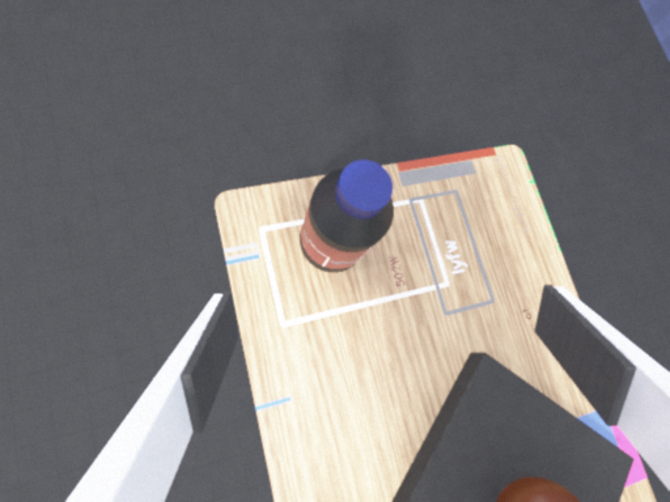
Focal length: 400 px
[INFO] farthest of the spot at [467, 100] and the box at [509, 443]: the spot at [467, 100]
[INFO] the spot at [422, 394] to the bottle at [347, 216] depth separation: 0.077 m
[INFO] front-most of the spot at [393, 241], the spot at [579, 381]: the spot at [579, 381]
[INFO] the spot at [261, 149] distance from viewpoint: 0.332 m
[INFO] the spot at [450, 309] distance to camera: 0.326 m
